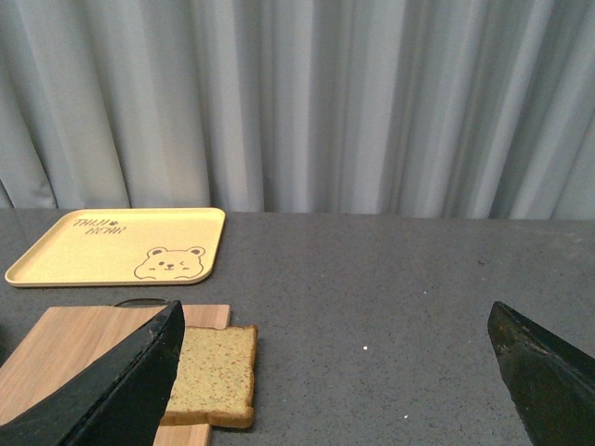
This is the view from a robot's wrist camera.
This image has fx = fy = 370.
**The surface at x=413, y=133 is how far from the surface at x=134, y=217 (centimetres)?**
57.1

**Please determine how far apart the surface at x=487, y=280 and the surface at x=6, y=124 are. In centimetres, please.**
86.7

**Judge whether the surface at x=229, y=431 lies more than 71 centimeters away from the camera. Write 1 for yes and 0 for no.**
0

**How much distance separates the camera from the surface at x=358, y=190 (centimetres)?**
75.9

